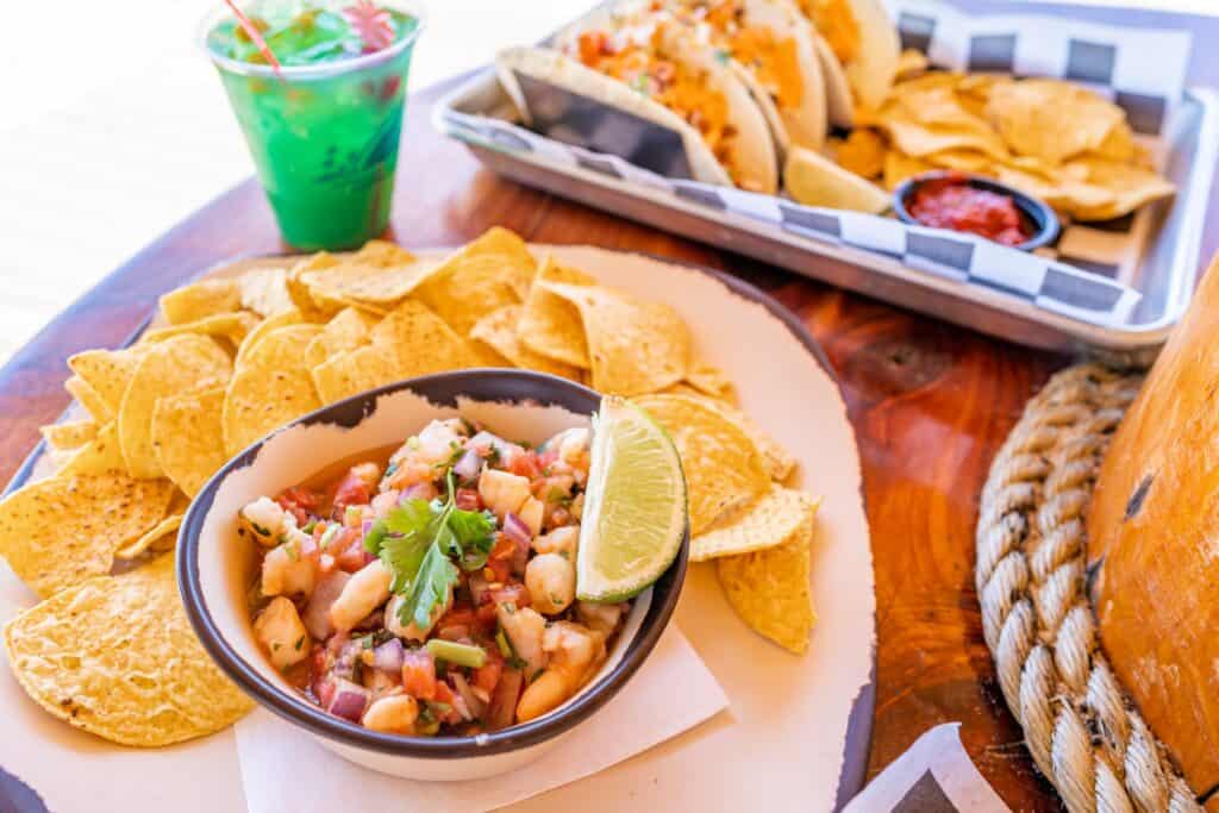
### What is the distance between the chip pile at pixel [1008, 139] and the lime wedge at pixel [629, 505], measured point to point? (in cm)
My estimate is 37.5 centimetres.

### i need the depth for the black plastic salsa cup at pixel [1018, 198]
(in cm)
The camera is 66.2 centimetres from the black plastic salsa cup at pixel [1018, 198].

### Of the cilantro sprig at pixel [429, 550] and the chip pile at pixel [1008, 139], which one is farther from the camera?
The chip pile is the farther one.

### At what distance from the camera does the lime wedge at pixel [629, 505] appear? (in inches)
I'd estimate 17.1 inches.

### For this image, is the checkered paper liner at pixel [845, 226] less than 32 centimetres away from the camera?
no

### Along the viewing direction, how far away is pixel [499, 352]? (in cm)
Somewhere near 54.6 centimetres.

